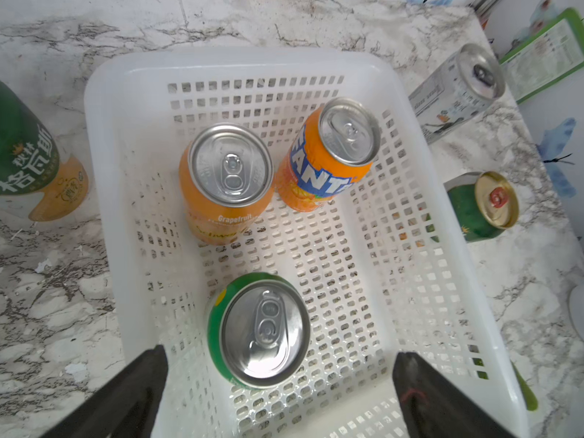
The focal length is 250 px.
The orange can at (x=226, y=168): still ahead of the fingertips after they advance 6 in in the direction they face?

no

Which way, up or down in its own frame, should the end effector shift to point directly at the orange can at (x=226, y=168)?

up

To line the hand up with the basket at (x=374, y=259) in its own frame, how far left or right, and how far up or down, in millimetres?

right 108 mm; down 71 mm

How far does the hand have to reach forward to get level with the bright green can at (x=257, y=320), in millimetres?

40 mm

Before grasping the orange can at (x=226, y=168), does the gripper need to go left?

yes

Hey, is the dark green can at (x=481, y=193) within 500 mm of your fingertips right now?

yes

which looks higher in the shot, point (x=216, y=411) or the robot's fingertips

the robot's fingertips

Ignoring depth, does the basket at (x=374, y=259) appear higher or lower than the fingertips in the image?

higher

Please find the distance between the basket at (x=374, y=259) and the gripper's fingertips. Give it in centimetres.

21.2 cm

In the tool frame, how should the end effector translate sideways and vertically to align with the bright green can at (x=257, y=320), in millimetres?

left 12 mm; down 22 mm

